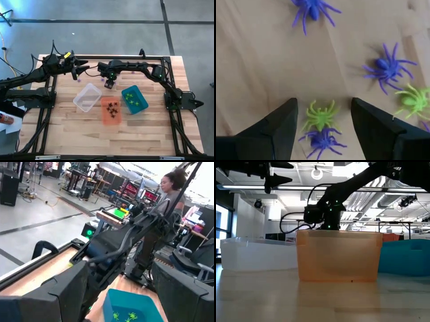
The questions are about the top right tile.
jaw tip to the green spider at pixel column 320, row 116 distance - 1.0 centimetres
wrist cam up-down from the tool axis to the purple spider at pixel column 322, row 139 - 2.9 centimetres down
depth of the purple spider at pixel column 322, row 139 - 11.6 centimetres
